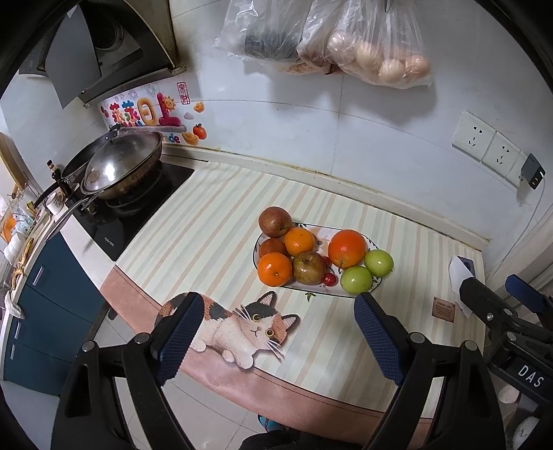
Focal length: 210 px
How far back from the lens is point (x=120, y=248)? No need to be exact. 19 in
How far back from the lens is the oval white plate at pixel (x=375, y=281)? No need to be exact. 15 in
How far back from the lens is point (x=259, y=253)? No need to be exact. 17 in
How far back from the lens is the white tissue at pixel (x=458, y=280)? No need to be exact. 14 in
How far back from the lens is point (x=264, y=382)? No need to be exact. 12 in
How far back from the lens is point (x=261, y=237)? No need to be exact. 18 in
